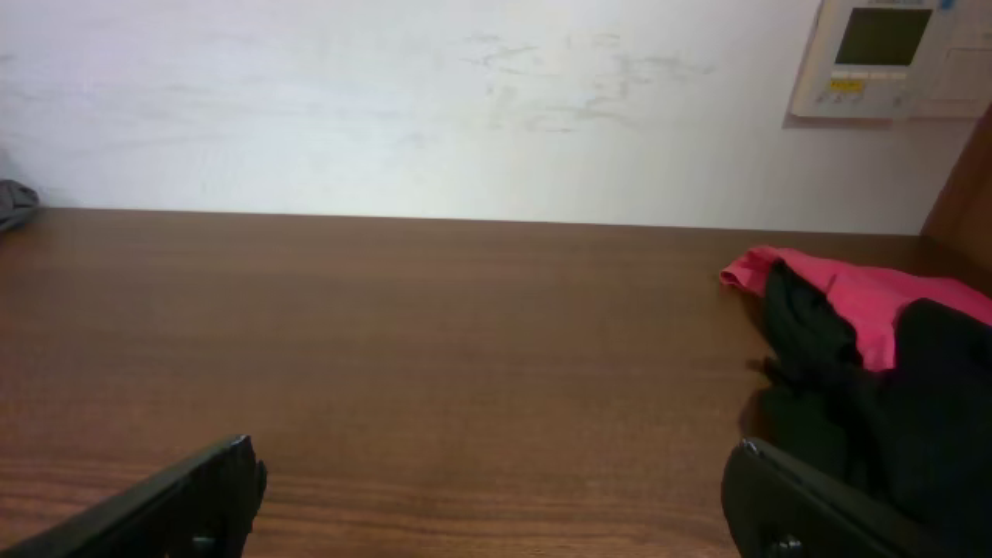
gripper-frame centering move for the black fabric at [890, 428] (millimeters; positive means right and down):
[+237, +134]
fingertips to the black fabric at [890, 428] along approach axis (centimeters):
16
